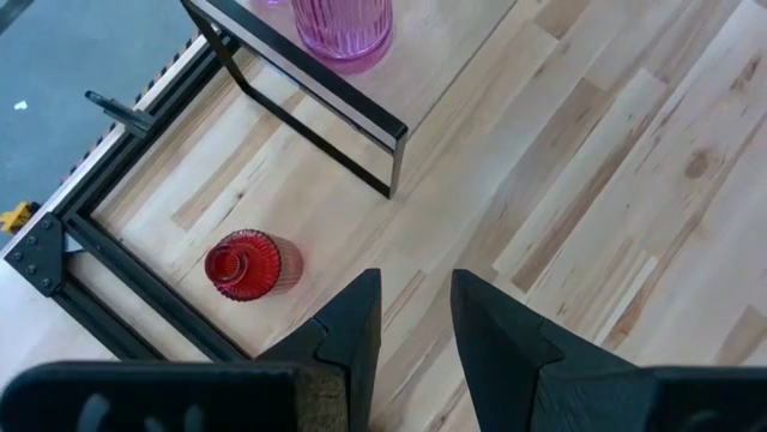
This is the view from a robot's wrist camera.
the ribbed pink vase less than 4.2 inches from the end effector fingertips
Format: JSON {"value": false}
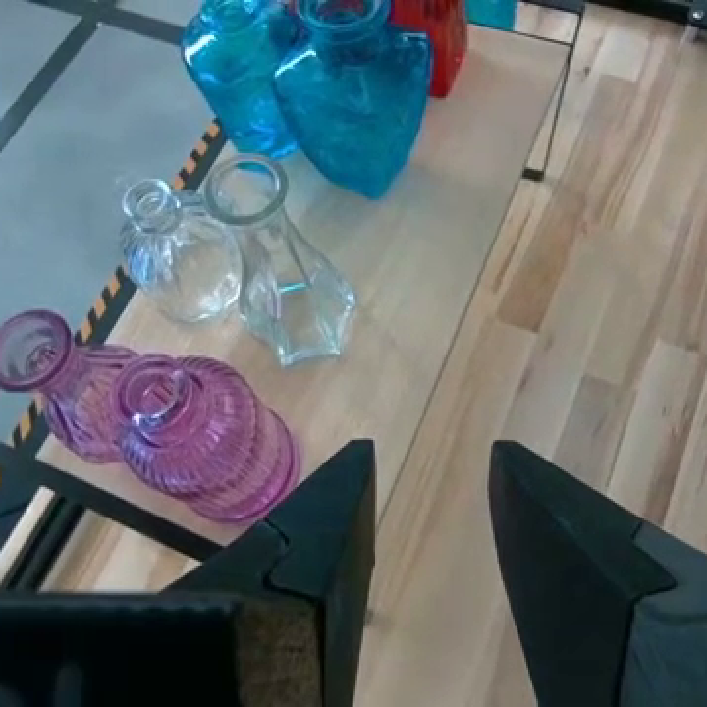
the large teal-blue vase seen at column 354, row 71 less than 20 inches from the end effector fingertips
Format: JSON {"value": true}
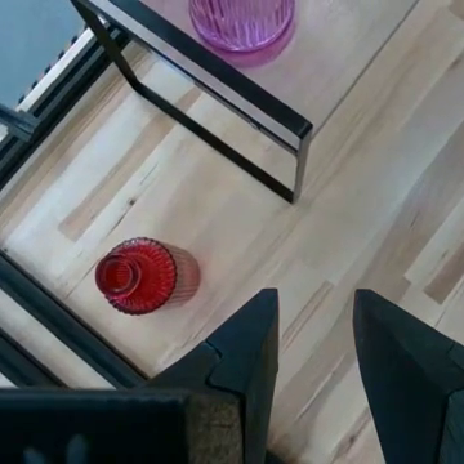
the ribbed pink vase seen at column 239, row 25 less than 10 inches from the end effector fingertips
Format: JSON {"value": true}
